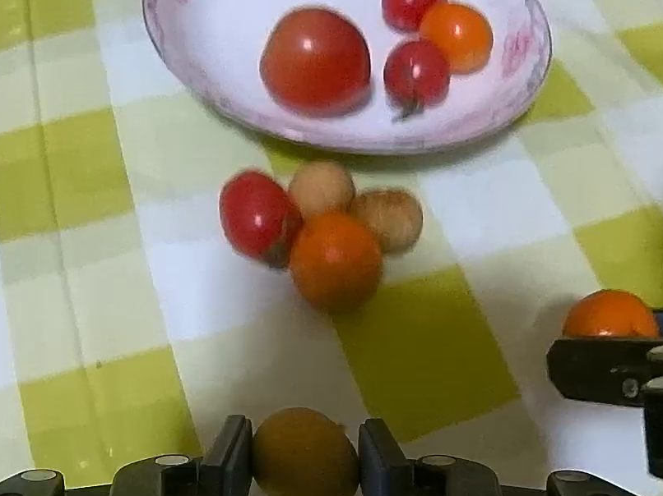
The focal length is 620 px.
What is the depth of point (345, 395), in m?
0.208
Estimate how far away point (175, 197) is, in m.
0.235
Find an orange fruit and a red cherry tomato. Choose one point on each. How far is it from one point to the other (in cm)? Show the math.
Orange fruit: at (335, 259), depth ~ 20.0 cm
Red cherry tomato: at (255, 216), depth ~ 21.1 cm
Difference in the image plane ~ 3.1 cm
Depth difference = 21.1 - 20.0 = 1.1 cm
Total distance = sqrt(difference in the image plane**2 + depth difference**2) = sqrt(3.1**2 + 1.1**2) = 3.3 cm
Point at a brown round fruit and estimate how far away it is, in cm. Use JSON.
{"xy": [303, 461], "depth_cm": 13.8}
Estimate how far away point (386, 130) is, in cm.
24.8
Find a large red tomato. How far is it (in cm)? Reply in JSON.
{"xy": [315, 62], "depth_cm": 22.2}
